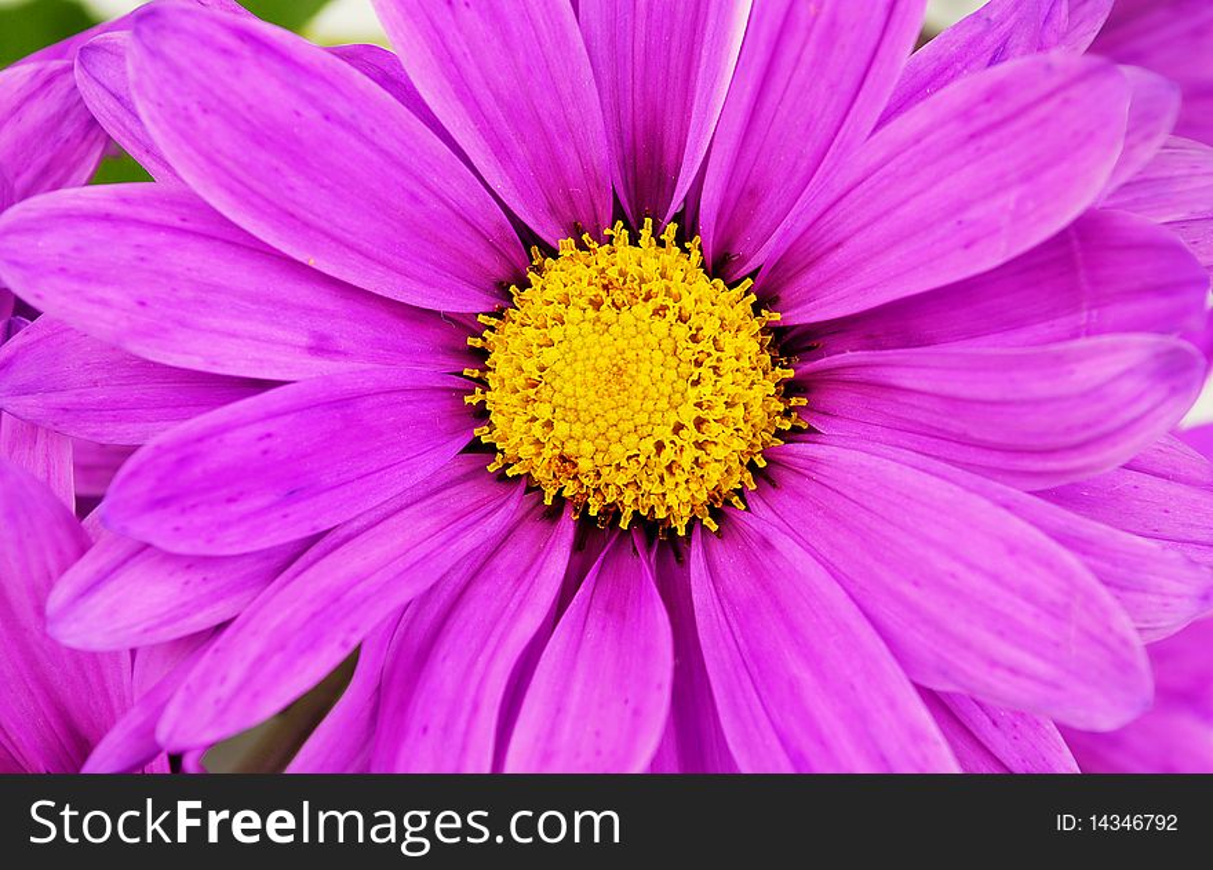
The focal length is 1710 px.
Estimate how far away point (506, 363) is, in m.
0.10
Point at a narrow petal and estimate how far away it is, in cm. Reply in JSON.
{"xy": [1012, 401], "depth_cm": 9.0}
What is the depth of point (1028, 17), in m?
0.10
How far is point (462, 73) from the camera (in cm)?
9.5
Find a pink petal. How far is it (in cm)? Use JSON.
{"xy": [290, 462], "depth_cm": 9.4}
